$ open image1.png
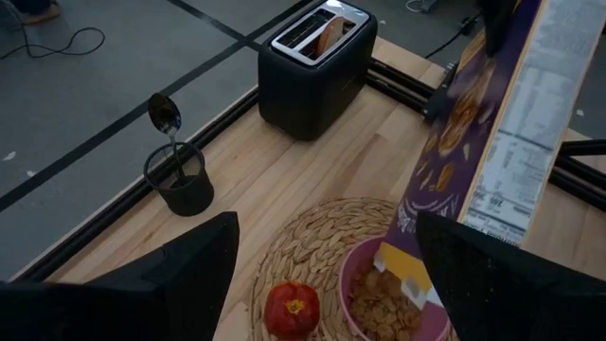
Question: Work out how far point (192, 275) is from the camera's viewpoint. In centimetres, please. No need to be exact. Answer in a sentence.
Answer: From where the picture was taken, point (192, 275) is about 7 cm away.

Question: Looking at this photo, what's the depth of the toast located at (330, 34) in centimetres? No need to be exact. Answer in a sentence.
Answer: In this image, the depth of the toast located at (330, 34) is roughly 53 cm.

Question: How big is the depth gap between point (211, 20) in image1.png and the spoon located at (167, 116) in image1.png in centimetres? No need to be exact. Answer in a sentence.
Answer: Taking the spoon located at (167, 116) in image1.png as the reference, point (211, 20) in image1.png is farther away by 167 cm.

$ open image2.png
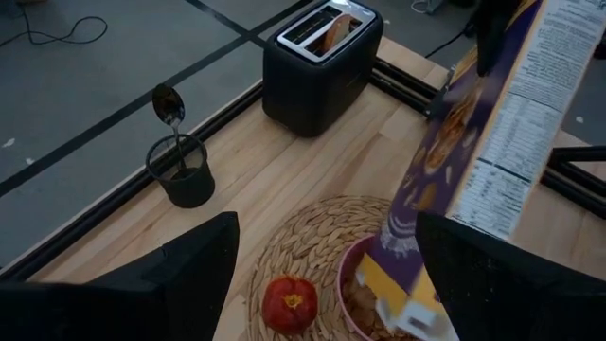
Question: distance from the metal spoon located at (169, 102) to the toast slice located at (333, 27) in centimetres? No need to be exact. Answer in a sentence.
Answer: The Euclidean distance from the metal spoon located at (169, 102) to the toast slice located at (333, 27) measures 30 cm.

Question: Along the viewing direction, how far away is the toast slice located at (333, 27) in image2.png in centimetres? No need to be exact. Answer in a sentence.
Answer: The estimated depth of the toast slice located at (333, 27) in image2.png from the camera is 53 cm.

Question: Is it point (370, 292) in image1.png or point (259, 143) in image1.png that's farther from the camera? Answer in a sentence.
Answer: Depth comparison of point (370, 292) in image1.png and point (259, 143) in image1.png: the farther is point (259, 143) in image1.png.

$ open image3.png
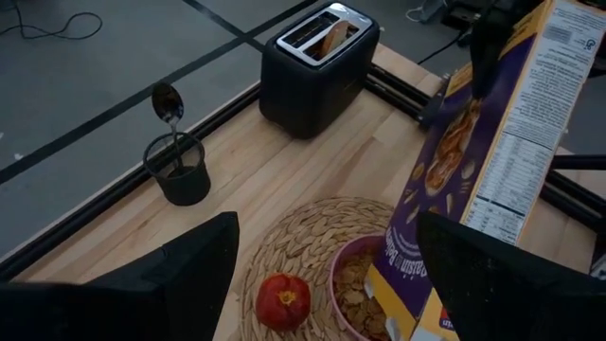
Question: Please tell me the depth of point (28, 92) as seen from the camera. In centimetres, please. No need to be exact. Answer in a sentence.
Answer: Point (28, 92) has a depth from the camera of 160 cm.

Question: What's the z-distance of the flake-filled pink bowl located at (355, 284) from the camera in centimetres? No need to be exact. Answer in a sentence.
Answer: The depth of the flake-filled pink bowl located at (355, 284) is 44 cm.

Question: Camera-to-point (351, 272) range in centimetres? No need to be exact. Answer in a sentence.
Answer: Point (351, 272) sits 45 cm from the camera.

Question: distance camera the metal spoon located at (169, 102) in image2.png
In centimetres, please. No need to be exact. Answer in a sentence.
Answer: The depth at the metal spoon located at (169, 102) in image2.png is 44 cm.

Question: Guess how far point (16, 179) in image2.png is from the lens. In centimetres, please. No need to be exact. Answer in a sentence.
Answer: Seen from the camera, point (16, 179) in image2.png lies at a depth of 138 cm.

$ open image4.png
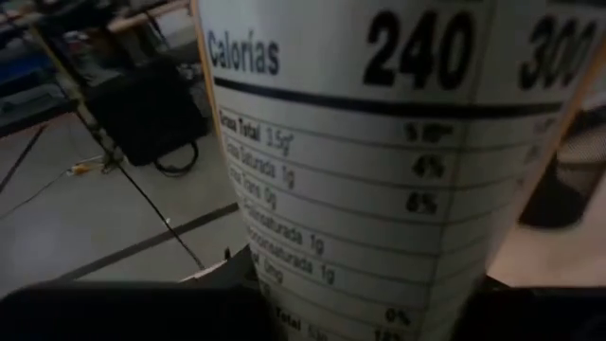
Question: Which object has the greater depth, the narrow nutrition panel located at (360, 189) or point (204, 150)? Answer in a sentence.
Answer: Ranking the narrow nutrition panel located at (360, 189) and point (204, 150) by depth, the farther comes out as point (204, 150).

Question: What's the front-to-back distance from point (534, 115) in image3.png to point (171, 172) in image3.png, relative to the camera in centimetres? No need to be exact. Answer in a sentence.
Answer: The extra depth of point (171, 172) in image3.png over point (534, 115) in image3.png is 29 cm.

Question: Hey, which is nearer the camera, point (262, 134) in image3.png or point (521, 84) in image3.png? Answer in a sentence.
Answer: In the depth comparison of point (262, 134) in image3.png and point (521, 84) in image3.png, the closer one is point (521, 84) in image3.png.

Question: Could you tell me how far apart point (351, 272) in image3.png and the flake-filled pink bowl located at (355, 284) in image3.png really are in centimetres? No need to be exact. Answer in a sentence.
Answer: The segment joining point (351, 272) in image3.png and the flake-filled pink bowl located at (355, 284) in image3.png has a length of 2 cm.

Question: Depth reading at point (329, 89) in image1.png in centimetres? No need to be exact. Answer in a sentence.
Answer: Point (329, 89) in image1.png sits 52 cm from the camera.

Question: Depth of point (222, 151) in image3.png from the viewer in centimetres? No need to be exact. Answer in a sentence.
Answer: From the look of it, point (222, 151) in image3.png is 60 cm from the camera.

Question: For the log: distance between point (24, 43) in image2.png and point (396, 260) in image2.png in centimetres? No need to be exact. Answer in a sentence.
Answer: The segment joining point (24, 43) in image2.png and point (396, 260) in image2.png has a length of 248 cm.

